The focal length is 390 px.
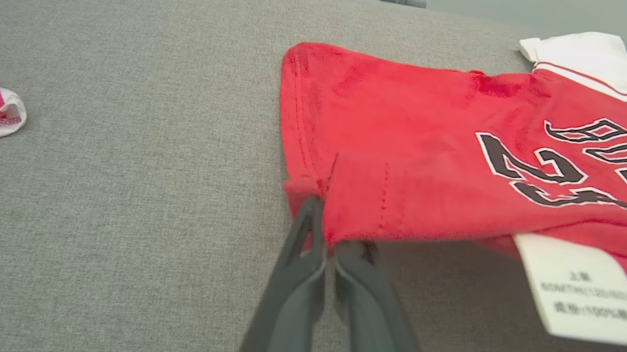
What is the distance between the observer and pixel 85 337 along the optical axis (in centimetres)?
19.8

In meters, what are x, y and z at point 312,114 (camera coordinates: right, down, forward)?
(0.000, -0.047, 0.296)

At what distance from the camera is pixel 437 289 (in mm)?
239

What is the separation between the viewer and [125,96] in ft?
0.957

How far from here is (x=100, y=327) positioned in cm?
20.1

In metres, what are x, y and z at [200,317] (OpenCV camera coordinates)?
(-0.062, 0.079, 0.211)

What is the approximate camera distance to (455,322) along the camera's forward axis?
229mm

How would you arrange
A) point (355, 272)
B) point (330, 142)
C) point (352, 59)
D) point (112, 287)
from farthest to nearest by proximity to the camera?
point (352, 59) → point (330, 142) → point (112, 287) → point (355, 272)

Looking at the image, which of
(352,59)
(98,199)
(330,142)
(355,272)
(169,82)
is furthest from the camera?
(352,59)

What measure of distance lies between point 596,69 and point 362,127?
27.6 cm

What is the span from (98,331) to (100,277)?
0.097 feet

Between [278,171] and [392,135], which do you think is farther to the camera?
[392,135]

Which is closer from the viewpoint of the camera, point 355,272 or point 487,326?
point 355,272

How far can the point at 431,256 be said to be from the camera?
25.0cm

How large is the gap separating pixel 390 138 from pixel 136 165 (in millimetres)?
184

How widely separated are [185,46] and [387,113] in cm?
18.3

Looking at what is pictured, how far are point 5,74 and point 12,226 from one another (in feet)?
0.461

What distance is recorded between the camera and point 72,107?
279 mm

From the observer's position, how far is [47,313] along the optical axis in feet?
0.660

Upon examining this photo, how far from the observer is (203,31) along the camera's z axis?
356 millimetres

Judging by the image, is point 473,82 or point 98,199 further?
point 473,82

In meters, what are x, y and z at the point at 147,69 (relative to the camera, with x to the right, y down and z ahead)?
(-0.134, -0.086, 0.312)

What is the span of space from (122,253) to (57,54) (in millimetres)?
194
